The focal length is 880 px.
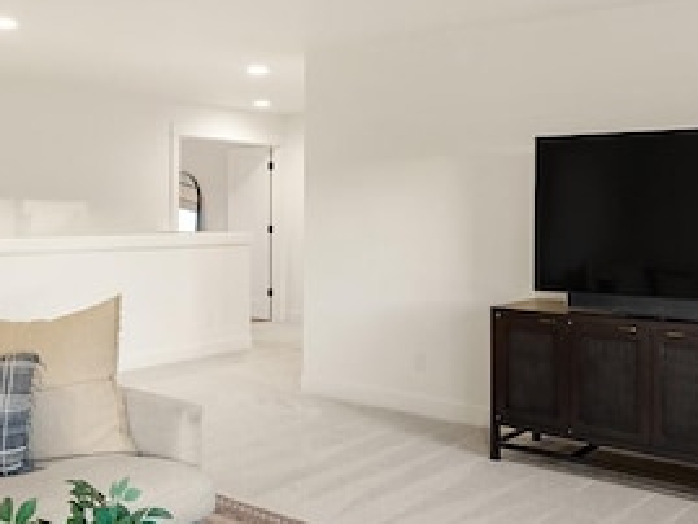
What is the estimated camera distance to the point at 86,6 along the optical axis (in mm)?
4995

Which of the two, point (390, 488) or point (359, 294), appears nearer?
point (390, 488)

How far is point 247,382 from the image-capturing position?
6616 millimetres

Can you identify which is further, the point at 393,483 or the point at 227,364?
the point at 227,364

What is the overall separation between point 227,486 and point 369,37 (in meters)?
2.95

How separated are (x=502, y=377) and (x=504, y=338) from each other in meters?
0.20

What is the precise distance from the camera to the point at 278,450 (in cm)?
470

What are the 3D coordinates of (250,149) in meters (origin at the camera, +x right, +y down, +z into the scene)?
(-1.11, -1.27, 10.42)

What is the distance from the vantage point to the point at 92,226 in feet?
26.6

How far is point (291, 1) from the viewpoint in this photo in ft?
15.6

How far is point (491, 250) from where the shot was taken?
5124 mm

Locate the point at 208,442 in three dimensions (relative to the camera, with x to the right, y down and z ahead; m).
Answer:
(-0.77, 1.01, 4.88)

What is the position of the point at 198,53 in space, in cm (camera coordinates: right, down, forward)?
(-101, -140, 625)

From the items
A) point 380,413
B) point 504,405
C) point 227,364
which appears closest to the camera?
point 504,405

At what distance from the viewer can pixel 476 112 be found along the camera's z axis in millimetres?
5203

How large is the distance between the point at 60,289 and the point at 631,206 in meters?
4.41

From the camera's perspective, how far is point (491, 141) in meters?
5.13

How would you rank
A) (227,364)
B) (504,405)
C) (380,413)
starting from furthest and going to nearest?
1. (227,364)
2. (380,413)
3. (504,405)

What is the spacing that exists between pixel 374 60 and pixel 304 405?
226cm

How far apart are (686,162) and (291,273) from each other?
6.83 meters

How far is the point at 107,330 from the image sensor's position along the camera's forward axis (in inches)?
122

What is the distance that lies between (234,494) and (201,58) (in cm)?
357

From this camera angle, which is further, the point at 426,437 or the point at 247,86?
the point at 247,86
